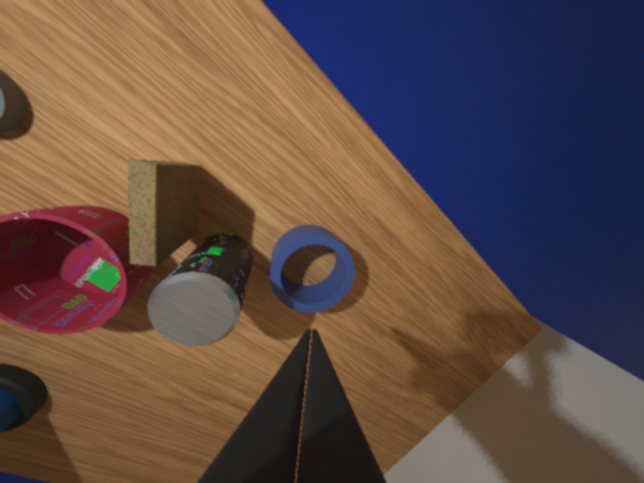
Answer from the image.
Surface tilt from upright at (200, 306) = 90 degrees
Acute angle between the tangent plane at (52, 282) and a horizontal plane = 83 degrees
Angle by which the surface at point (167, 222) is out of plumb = 0 degrees
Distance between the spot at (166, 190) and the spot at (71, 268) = 0.192 m
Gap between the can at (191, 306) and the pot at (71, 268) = 0.043 m
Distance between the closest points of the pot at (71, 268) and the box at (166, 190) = 0.031 m
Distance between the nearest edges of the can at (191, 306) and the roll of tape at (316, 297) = 0.022 m
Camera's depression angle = 70 degrees
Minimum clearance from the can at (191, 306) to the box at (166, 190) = 0.011 m
